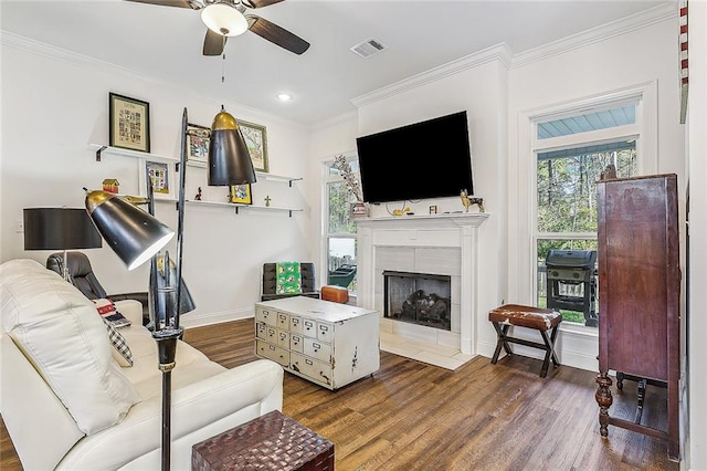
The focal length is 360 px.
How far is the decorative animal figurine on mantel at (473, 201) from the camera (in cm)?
356.2
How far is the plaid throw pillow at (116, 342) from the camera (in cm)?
194.1
